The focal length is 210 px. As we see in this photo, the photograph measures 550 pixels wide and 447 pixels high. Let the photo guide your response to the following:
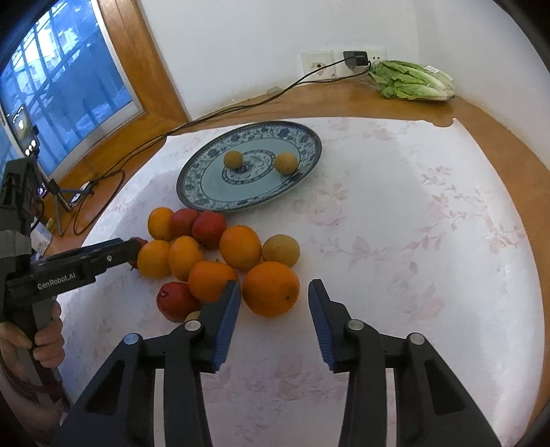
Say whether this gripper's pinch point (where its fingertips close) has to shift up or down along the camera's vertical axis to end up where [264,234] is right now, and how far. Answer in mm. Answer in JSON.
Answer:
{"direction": "up", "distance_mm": 34}

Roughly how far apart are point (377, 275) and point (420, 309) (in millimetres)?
41

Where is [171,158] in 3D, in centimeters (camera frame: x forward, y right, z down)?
(33.5, -18.8, -13.2)

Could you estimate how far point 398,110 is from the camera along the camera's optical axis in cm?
29.0

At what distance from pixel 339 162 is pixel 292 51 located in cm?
42.3

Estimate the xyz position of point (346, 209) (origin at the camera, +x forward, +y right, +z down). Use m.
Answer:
(0.175, 0.062, -0.018)

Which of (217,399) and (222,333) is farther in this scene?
(217,399)

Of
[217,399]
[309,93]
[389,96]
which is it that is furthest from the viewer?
[309,93]

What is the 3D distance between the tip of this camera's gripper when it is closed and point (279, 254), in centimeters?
2.5

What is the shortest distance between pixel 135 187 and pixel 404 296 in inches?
15.71

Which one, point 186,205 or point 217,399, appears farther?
point 186,205

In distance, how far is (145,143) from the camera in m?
0.47

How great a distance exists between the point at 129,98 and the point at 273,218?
2.174 feet

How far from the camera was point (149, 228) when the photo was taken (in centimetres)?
19.1

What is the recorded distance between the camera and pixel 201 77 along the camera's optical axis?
40.2cm

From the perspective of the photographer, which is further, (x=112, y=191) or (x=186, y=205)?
(x=112, y=191)

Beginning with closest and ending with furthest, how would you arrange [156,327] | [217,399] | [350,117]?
[217,399] → [156,327] → [350,117]

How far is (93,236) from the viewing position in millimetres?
258

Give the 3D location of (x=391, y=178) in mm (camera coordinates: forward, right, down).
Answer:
(183, 116, -52)

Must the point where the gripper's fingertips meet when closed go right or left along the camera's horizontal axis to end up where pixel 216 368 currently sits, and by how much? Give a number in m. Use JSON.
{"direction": "left", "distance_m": 0.022}

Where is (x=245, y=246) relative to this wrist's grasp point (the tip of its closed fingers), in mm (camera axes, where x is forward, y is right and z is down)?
(17, -22, -26)

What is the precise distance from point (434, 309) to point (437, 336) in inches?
0.75

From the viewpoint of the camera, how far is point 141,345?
61 millimetres

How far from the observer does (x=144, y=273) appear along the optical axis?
163 mm

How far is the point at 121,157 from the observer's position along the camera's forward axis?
473 millimetres

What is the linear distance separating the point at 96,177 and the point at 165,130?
0.29m

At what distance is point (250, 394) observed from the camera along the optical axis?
0.10 metres
